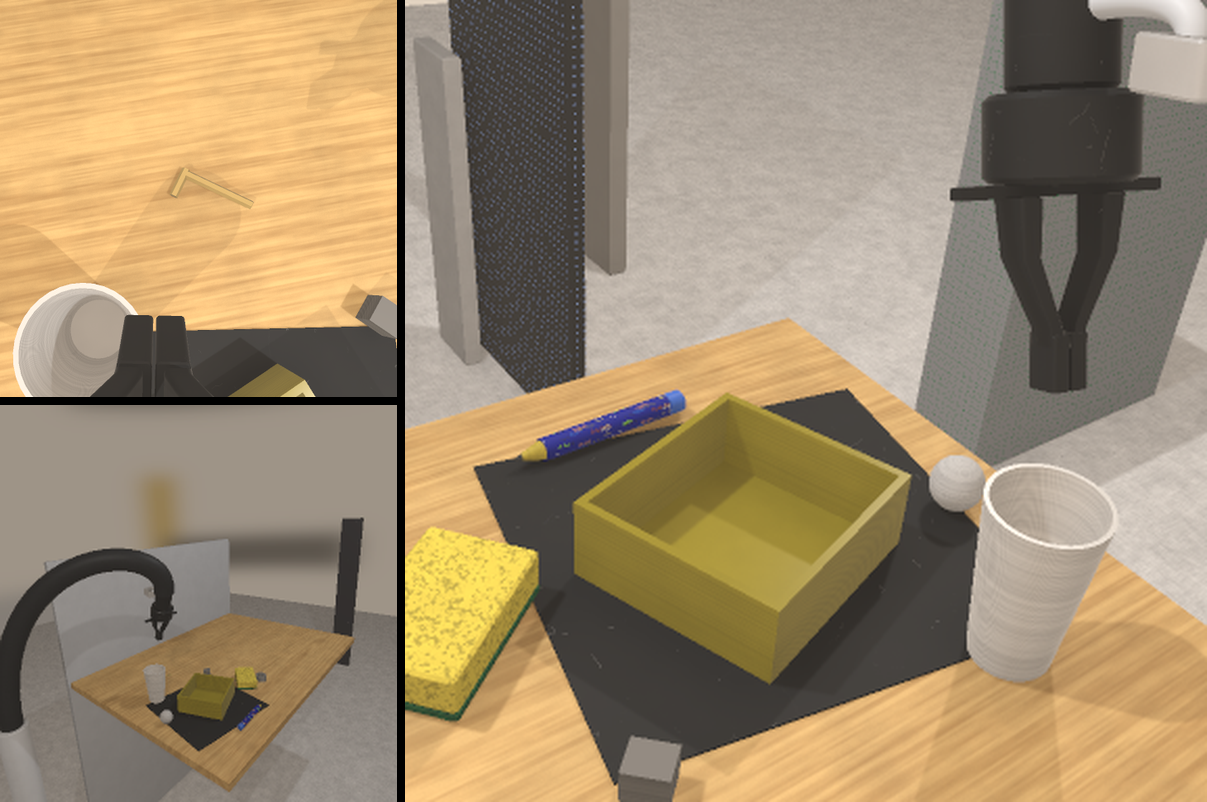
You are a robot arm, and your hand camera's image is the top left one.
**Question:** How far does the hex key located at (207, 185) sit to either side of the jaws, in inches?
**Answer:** right by 1.8 in

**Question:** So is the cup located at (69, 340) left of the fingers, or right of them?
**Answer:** left

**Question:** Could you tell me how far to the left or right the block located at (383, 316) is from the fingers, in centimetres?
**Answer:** right by 18.4 cm

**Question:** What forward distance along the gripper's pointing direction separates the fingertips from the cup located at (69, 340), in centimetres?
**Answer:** roughly 17.1 cm

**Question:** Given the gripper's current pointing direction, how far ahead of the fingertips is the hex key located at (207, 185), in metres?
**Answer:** roughly 0.232 m

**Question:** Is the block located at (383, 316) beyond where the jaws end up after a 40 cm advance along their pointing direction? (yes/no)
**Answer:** no

